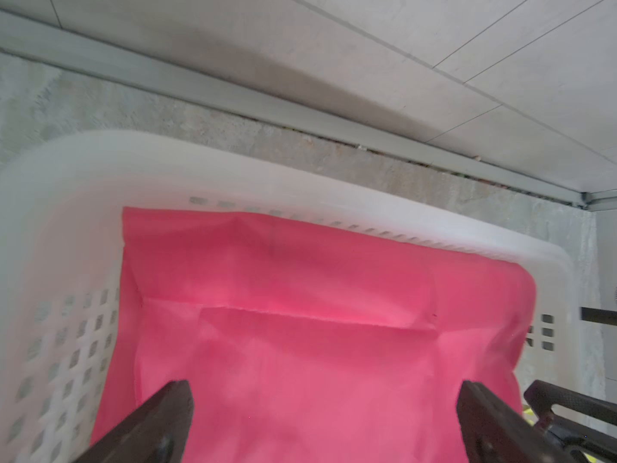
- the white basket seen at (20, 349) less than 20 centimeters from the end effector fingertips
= yes
